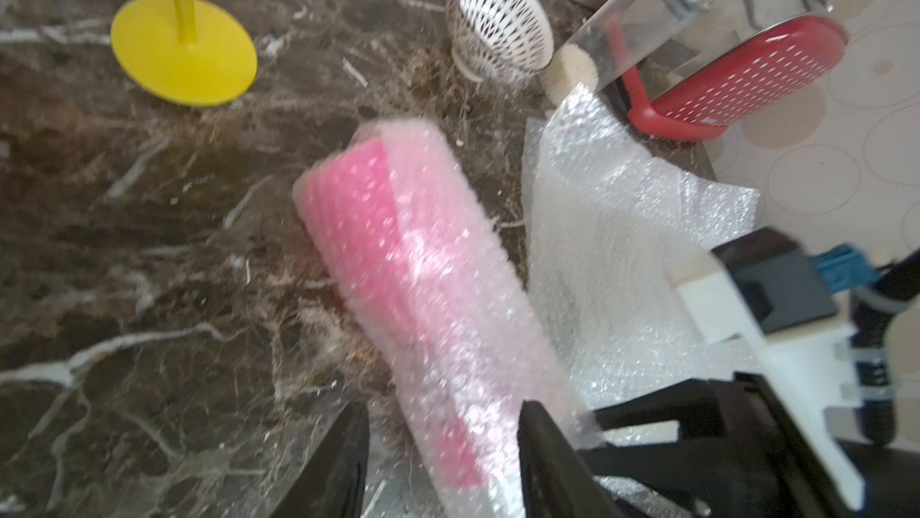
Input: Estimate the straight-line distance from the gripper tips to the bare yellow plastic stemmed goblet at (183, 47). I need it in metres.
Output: About 0.254 metres.
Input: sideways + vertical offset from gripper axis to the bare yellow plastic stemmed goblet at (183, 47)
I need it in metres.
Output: 0.163 metres left; 0.083 metres up.
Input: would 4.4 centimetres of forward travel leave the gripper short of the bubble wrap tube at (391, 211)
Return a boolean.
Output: True
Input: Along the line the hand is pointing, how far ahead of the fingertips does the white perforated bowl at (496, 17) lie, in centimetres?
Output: About 34.1 centimetres.
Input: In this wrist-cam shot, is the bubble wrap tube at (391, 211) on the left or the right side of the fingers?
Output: Left.
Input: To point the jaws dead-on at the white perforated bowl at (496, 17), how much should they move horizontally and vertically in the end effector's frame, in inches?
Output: 2.2 inches right; 4.2 inches up.
